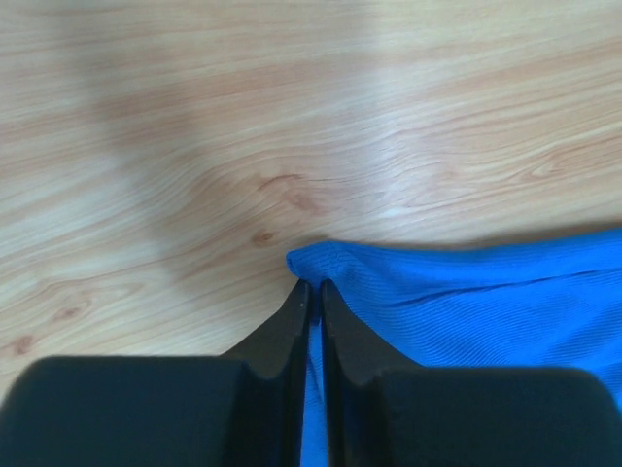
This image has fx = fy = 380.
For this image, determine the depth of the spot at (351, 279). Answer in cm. 15.0 centimetres
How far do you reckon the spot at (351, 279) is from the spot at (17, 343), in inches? 4.9 inches
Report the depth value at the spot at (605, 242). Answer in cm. 16.8 centimetres
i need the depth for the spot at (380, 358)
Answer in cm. 7.6 centimetres
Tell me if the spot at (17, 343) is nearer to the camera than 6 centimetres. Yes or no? no
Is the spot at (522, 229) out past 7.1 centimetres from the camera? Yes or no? yes
